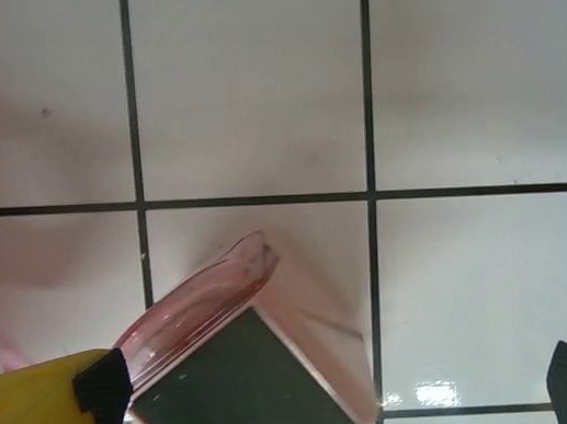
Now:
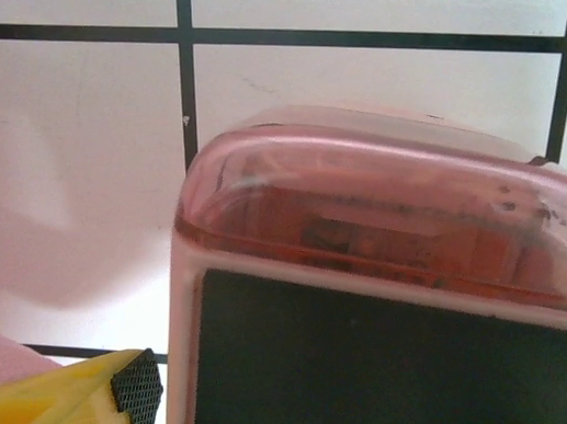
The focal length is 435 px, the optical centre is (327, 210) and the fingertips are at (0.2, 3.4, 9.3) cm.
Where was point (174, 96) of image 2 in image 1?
[135, 241]
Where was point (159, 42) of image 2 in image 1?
[123, 210]
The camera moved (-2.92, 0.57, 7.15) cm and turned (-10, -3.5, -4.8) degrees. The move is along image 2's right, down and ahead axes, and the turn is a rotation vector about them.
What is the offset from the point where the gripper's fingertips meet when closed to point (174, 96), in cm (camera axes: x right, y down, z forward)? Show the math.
In image 1: (135, 241)
Lens distortion: small
Corrected for the turn = (135, 241) rotated by (10, 3.5, 4.8) degrees = (166, 150)
Parallax in y = 150 - 96 = 54 px
Pixels from centre = 150 - 210 = -60 px
Depth = (focal length * move down - pixels from centre * move ahead) / parallax = (435 * 0.57 - (-60) * 7.15) / 54 = (247.95 - (-429)) / 54 = 676.95 / 54 = 12.5 cm
Right of the camera = (x - centre x) * depth / focal length = (174 - 327) * 12.5 / 435 = -4.4 cm
Down from the camera = (y - centre y) * depth / focal length = (96 - 210) * 12.5 / 435 = -3.3 cm
From the fingertips = (right, down, depth) - fingertips = (-4.4, -3.3, 12.5) - (0.2, 3.4, 9.3) = (-4.6, -6.7, 3.2) cm
Between the fingers? no
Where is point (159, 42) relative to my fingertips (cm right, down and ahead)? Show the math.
In image 1: (123, 210)
Lens distortion: small
Corrected for the turn = (123, 210) rotated by (10, 3.5, 4.8) degrees = (155, 118)
Parallax in y = 118 - 42 = 76 px
Pixels from centre = 118 - 210 = -92 px
Depth = (focal length * move down - pixels from centre * move ahead) / parallax = (435 * 0.57 - (-92) * 7.15) / 76 = (247.95 - (-657.8)) / 76 = 905.75 / 76 = 11.9 cm
Right of the camera = (x - centre x) * depth / focal length = (159 - 327) * 11.9 / 435 = -4.6 cm
Down from the camera = (y - centre y) * depth / focal length = (42 - 210) * 11.9 / 435 = -4.6 cm
From the fingertips = (right, down, depth) - fingertips = (-4.6, -4.6, 11.9) - (0.2, 3.4, 9.3) = (-4.8, -8.0, 2.6) cm
Between the fingers? no
